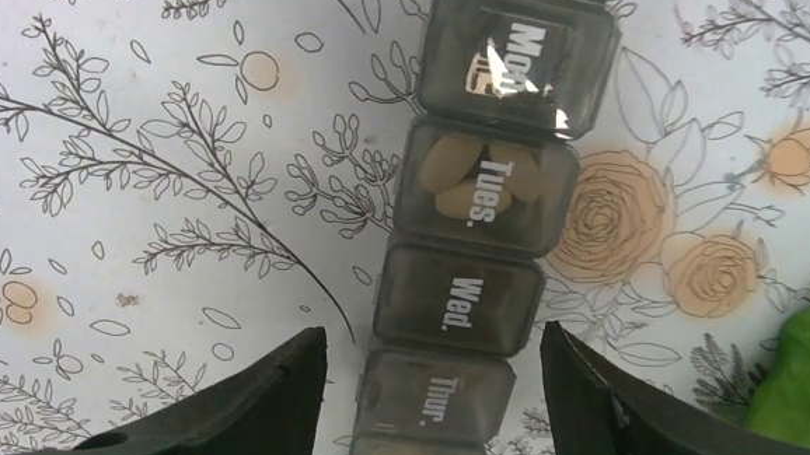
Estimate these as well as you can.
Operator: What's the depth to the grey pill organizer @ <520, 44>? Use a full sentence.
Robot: The grey pill organizer @ <520, 44> has a depth from the camera of 11.1cm.
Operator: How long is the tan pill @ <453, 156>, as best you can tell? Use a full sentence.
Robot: End to end, the tan pill @ <453, 156> spans about 1.5cm.
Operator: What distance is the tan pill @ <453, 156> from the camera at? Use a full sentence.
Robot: The tan pill @ <453, 156> appears at a camera distance of 11.9cm.
